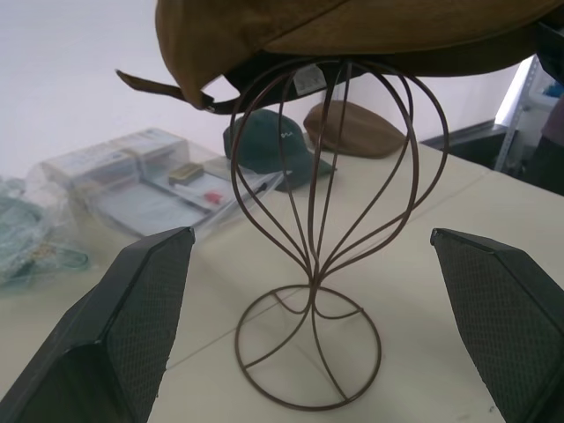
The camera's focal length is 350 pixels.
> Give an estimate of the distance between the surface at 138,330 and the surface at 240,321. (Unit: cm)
Around 33.6 centimetres, point to point.
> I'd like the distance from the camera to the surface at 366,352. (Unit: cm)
The surface at 366,352 sits about 36.2 centimetres away.
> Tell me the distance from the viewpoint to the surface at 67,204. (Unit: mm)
Its depth is about 511 millimetres.
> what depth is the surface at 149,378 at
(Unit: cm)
Somewhere near 7.0 centimetres.
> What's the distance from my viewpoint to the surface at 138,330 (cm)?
6.6 centimetres or so.
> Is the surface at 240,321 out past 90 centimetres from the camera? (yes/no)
no
